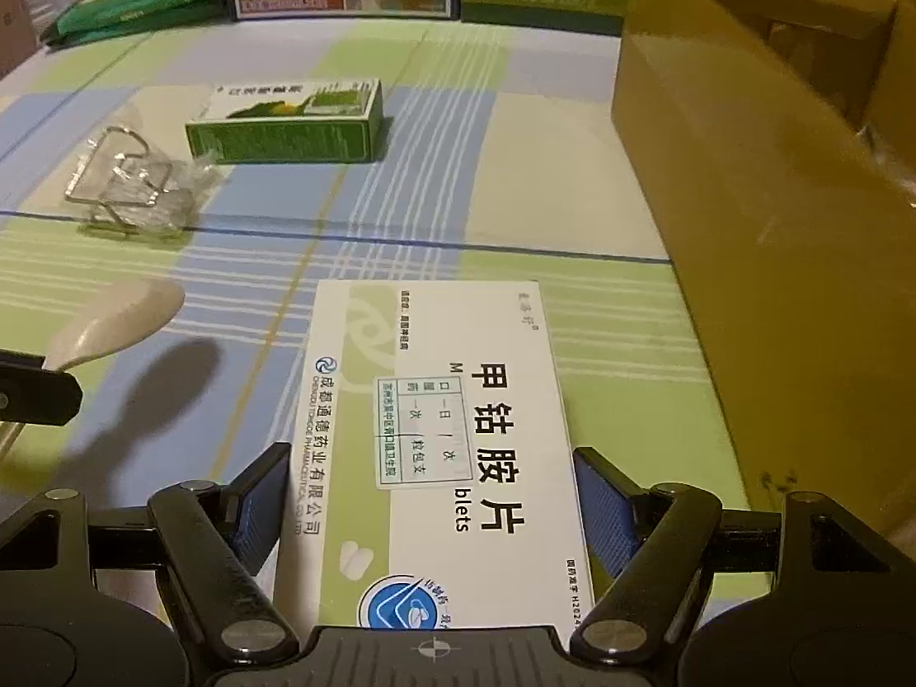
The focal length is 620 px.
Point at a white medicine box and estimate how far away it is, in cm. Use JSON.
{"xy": [435, 449], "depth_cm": 13.7}
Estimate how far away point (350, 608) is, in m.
0.111
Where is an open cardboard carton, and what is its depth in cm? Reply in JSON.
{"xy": [806, 235], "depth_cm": 16.3}
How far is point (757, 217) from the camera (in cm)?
19.6
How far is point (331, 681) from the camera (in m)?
0.052
